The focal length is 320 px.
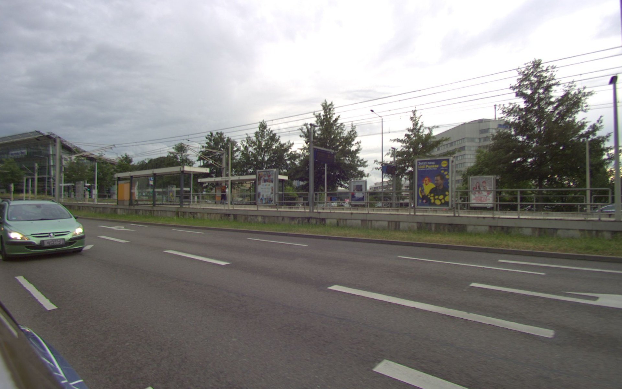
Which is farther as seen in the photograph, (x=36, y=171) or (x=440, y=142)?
(x=36, y=171)

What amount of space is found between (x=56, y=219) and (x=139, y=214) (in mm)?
16055

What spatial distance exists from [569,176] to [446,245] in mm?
27897

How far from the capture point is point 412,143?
34239 mm

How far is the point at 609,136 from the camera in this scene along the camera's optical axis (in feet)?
82.8

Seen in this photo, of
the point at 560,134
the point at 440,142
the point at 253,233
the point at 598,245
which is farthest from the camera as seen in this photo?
the point at 440,142

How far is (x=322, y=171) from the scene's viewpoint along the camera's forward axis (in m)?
40.6

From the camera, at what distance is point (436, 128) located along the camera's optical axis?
35.8 m

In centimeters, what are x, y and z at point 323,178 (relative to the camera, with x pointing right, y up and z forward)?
(212, 180, 3881)

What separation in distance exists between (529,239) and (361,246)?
4955mm

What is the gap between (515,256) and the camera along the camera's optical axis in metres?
7.96

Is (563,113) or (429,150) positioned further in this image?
(429,150)

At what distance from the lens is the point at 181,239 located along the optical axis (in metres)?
12.5

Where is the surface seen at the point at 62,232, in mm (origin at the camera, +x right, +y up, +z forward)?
(-7236, -1140, 9597)

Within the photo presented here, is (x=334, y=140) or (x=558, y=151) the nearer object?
(x=558, y=151)

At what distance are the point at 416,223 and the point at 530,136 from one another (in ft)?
77.2

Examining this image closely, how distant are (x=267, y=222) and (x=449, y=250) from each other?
9698 mm

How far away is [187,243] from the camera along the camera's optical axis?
10963 mm

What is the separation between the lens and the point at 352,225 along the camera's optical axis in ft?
45.5

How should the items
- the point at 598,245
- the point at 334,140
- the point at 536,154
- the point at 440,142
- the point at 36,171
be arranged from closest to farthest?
the point at 598,245 < the point at 536,154 < the point at 440,142 < the point at 334,140 < the point at 36,171

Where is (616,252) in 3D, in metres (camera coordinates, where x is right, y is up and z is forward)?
(7.09, -1.32, 7.38)

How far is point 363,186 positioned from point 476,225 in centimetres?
1410

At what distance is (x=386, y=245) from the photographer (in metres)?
10.1
